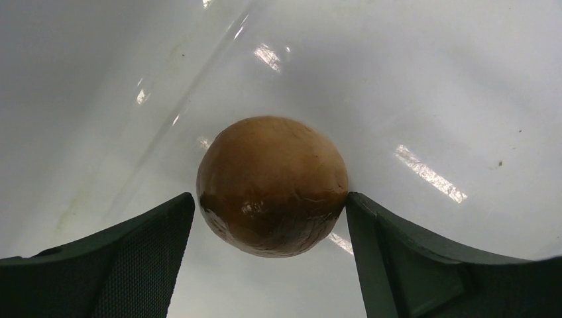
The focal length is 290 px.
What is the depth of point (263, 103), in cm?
14.6
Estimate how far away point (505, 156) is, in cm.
14.0
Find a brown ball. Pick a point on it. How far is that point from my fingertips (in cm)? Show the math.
Where the fingertips would meet: at (269, 198), depth ≈ 14.9 cm
Brown ball: at (272, 173), depth ≈ 11.9 cm
Ahead = object depth − fingertip depth = 11.9 − 14.9 = -3.0 cm
Right of the fingertips ≈ 0.3 cm
Down from the fingertips ≈ -1.4 cm
Distance = √(ahead² + right² + down²) = √((-3.0)² + 0.3² + (-1.4)²) = 3.3 cm
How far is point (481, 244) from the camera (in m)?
0.155
